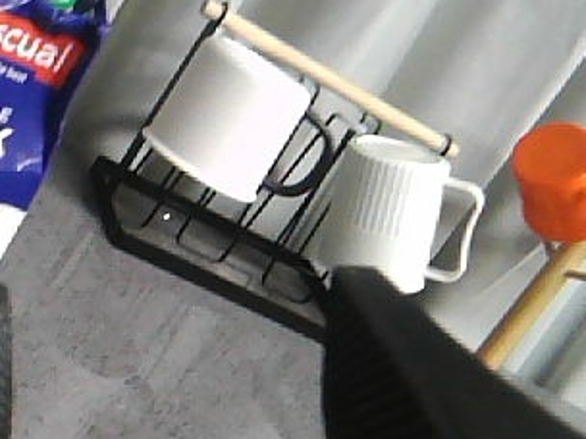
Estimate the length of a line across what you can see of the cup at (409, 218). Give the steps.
Real size ≈ 10.5 cm
Endpoints: (335, 196), (471, 238)
Size in pixels = √((471 − 335)² + (238 − 196)²) = 142 px
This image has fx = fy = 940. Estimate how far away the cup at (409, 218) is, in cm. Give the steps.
Distance = focal length × real size / size in pixels = 940 × 10.5 / 142 = 69.5 cm
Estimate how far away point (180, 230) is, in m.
0.730
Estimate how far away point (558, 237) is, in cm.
78.9
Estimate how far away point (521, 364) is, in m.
1.005
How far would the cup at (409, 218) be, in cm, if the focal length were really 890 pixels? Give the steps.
Distance = focal length × real size / size in pixels = 890 × 10.5 / 142 = 65.8 cm
